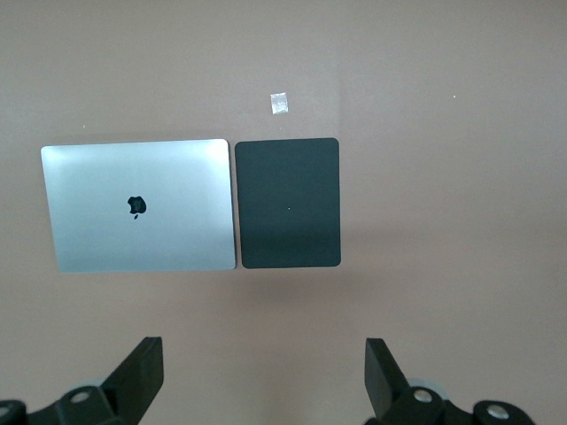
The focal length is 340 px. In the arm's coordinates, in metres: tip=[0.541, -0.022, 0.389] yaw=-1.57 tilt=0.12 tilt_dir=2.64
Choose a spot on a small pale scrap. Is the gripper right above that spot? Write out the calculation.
Small pale scrap: at (278, 99)
Spot straight below the gripper: (293, 208)
Gap right in the image ≈ -0.020 m
Gap up in the image ≈ 0.168 m
Image right, in the arm's axes = (cos(yaw), sin(yaw)) = (cos(-1.57), sin(-1.57)) = (0.001, -1.000)
Image up, in the arm's axes = (-sin(yaw), cos(yaw)) = (1.000, 0.001)
Move = gap right * image right + gap up * image up = -0.020 * (0.001, -1.000) + 0.168 * (1.000, 0.001) = (0.168, 0.020) m
Goal = tip + move = (0.541, -0.022) + (0.168, 0.020) = (0.709, -0.002) m
Distance to move = sqrt(0.168^2 + 0.020^2) = 0.169 m
Lined up (within 0.02 m)? 0.169 >= 0.02, so no
